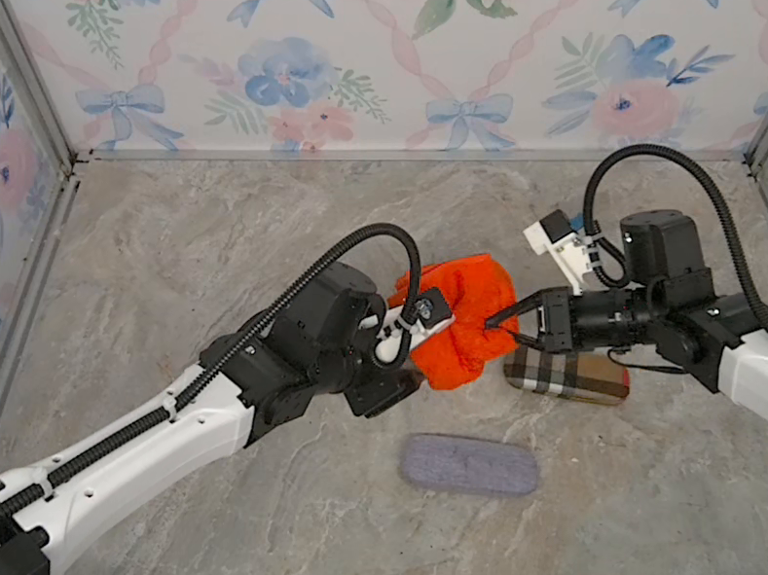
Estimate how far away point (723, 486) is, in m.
0.887
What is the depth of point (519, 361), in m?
0.954
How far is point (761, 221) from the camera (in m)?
1.155
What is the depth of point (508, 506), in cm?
87.2
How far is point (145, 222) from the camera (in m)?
1.143
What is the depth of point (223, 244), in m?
1.113
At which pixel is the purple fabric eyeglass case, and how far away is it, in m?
(459, 463), 0.865 m
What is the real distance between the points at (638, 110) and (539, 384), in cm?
53.2
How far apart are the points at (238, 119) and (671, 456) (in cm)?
81.8
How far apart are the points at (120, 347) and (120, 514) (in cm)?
54.9
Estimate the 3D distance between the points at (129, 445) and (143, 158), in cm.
81.8
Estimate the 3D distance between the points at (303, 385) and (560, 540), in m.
0.441
